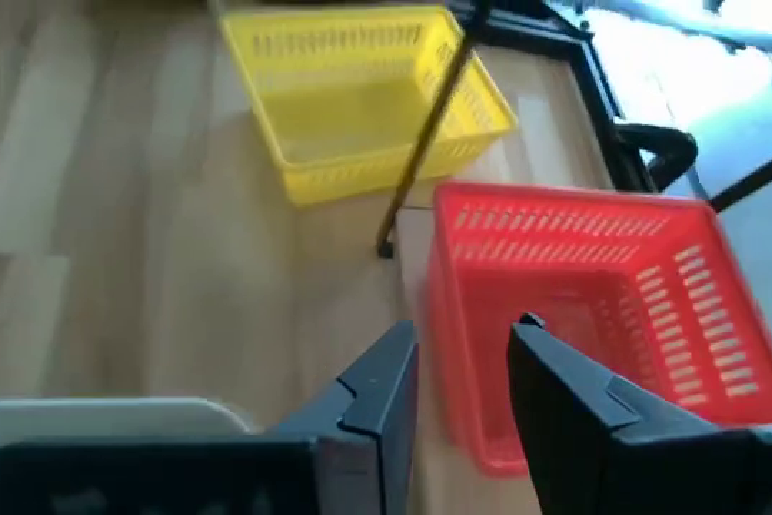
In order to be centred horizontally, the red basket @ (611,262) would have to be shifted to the left.
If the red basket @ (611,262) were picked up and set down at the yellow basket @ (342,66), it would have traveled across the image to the left.
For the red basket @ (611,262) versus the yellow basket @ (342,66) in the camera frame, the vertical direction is down.
